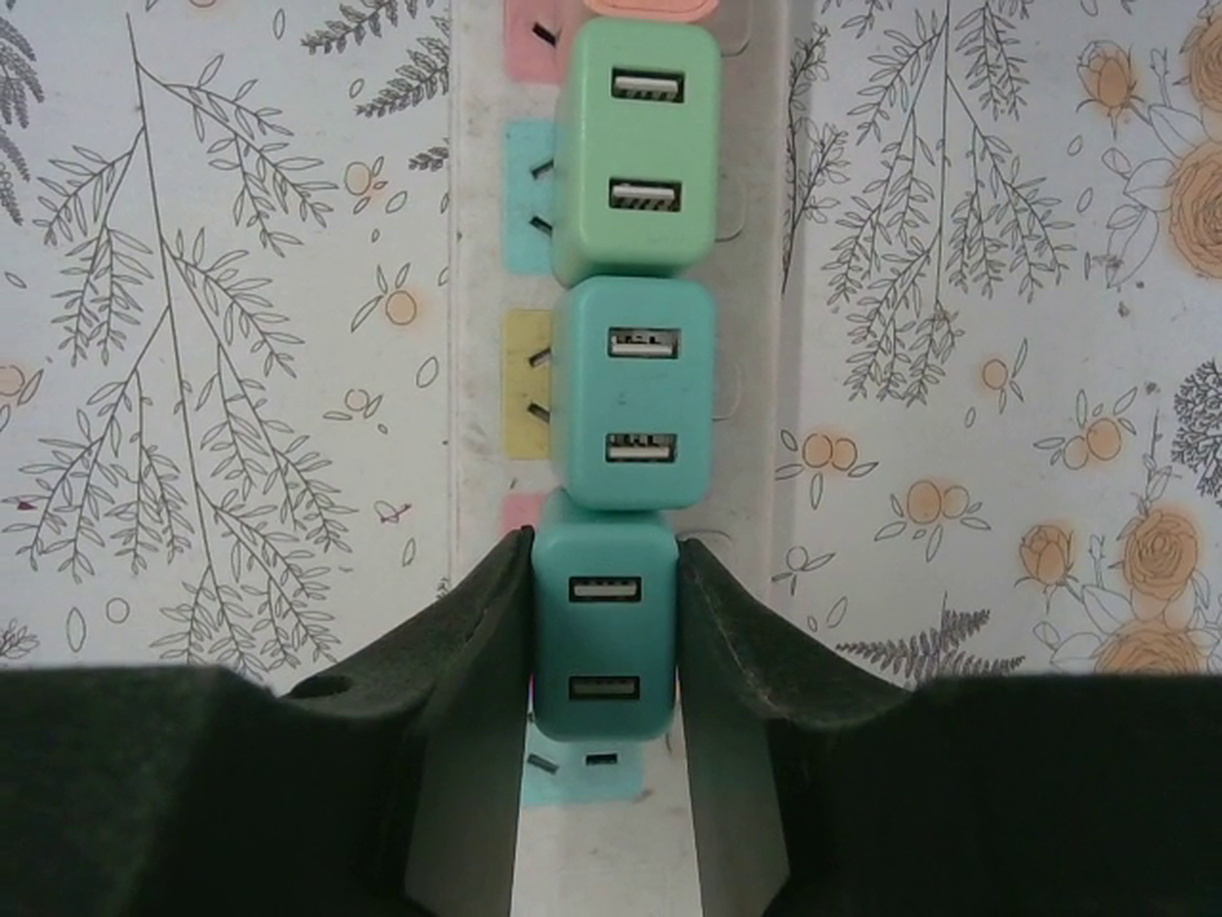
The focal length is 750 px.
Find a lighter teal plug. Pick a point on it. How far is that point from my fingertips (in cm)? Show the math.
Where the fingertips would meet: at (606, 552), depth ≈ 14.9 cm
Lighter teal plug: at (604, 564), depth ≈ 12.8 cm
Ahead = object depth − fingertip depth = 12.8 − 14.9 = -2.1 cm
Right of the fingertips ≈ 0.0 cm
Down from the fingertips ≈ -0.1 cm
Distance = √(ahead² + right² + down²) = √((-2.1)² + 0.0² + (-0.1)²) = 2.1 cm
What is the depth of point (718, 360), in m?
0.178
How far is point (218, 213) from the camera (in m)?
0.187
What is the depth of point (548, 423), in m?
0.168
